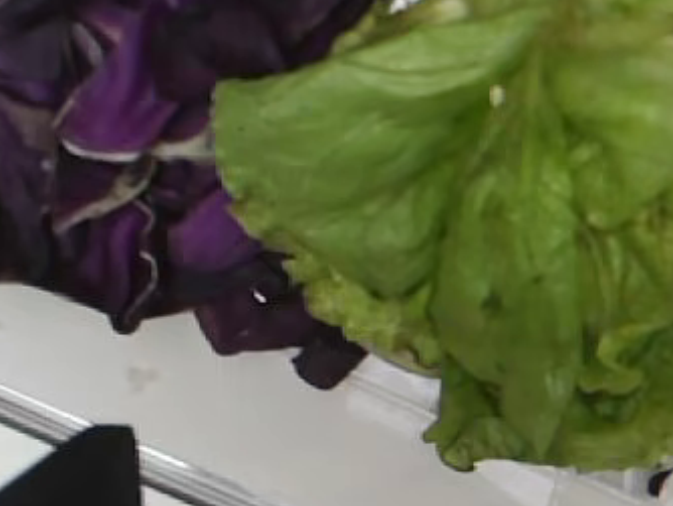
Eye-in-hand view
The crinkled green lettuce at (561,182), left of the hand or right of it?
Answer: Right.
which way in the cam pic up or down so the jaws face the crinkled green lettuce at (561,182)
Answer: Up.
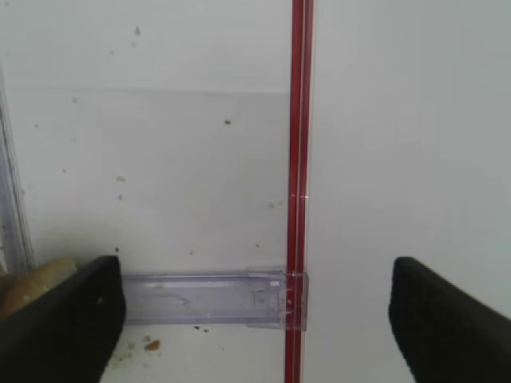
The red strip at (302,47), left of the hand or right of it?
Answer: Right.
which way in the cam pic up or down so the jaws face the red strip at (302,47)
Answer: Up.
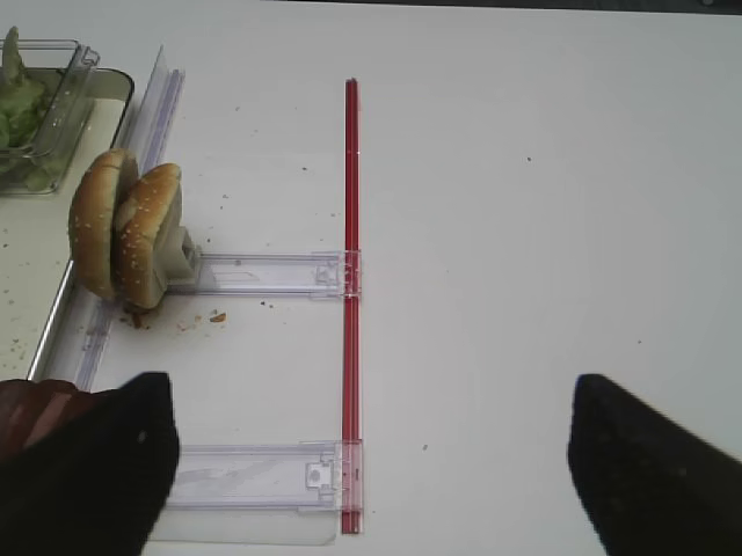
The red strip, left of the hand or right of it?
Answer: Left.
